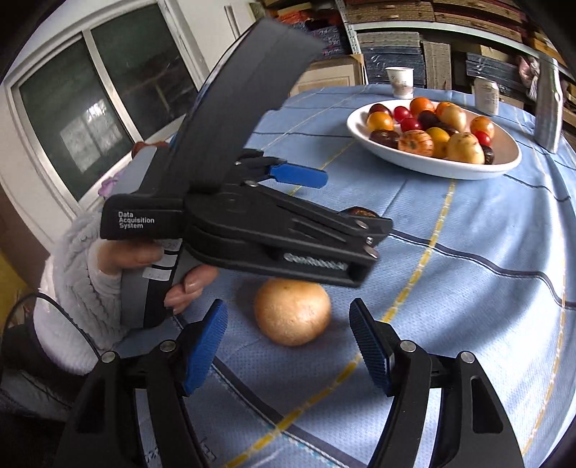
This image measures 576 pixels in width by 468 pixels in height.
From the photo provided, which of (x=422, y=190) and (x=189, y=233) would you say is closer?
(x=189, y=233)

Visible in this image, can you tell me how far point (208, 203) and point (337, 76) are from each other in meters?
1.494

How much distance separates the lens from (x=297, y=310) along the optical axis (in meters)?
0.116

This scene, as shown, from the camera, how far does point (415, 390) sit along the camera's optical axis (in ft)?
0.164

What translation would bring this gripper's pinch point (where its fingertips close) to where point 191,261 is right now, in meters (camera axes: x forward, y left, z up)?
(0.006, 0.065, 0.026)

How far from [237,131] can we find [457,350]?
0.524ft

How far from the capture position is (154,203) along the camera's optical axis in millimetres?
74

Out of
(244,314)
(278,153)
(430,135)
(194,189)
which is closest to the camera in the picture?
(194,189)

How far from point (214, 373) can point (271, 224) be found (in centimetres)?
10.6

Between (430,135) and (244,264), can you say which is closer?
(244,264)

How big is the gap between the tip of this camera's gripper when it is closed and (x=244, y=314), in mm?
42

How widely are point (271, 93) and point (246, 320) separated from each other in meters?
0.137

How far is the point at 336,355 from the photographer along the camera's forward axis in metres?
0.116

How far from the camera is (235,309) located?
157mm

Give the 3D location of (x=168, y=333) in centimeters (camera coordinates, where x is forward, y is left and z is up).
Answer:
(15.2, 9.9, -7.2)

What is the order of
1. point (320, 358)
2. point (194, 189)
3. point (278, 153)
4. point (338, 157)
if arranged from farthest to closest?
point (278, 153) → point (338, 157) → point (320, 358) → point (194, 189)

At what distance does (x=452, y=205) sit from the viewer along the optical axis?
6.66 inches

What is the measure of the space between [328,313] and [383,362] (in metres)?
0.058

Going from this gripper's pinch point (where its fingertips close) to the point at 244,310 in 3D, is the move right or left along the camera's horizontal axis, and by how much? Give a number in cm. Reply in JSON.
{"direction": "left", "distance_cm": 3.4}

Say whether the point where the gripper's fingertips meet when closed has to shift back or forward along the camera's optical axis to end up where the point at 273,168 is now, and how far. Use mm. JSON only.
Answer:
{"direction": "forward", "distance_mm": 46}

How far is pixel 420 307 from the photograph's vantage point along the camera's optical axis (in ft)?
0.402

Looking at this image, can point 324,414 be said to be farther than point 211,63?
No

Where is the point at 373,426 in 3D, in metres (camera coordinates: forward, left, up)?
(0.078, -0.042, -0.092)

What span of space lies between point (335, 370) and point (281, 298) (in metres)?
0.052

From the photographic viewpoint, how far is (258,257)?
86 millimetres

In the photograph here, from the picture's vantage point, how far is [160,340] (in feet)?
0.487

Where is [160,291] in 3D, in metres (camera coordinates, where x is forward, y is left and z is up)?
(0.128, 0.086, -0.031)
